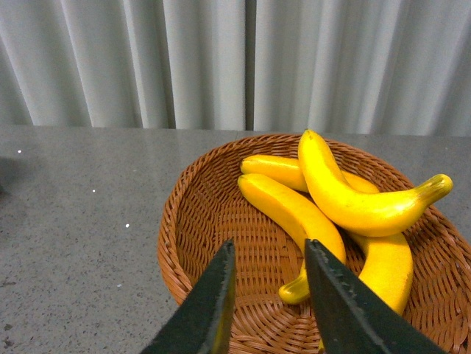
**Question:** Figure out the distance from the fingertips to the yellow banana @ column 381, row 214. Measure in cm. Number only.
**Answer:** 18.1

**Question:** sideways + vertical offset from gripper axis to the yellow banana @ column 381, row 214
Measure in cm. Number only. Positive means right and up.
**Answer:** 11.2, -7.6

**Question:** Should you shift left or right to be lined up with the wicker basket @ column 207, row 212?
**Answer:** left

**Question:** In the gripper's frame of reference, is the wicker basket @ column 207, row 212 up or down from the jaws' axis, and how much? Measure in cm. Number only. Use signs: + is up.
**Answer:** -13.0

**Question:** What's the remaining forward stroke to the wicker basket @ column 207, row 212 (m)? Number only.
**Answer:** 0.197

